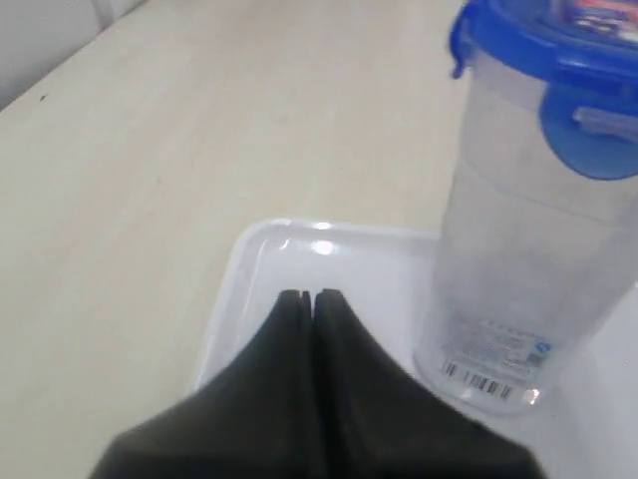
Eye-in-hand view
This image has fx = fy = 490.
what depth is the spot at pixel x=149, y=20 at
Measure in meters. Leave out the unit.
0.574
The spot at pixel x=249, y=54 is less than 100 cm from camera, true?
Yes.
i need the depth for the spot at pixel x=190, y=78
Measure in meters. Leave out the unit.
0.470
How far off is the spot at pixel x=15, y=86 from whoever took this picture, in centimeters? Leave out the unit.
44.4
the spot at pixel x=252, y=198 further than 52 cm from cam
No.
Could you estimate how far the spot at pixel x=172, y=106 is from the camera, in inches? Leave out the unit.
16.9
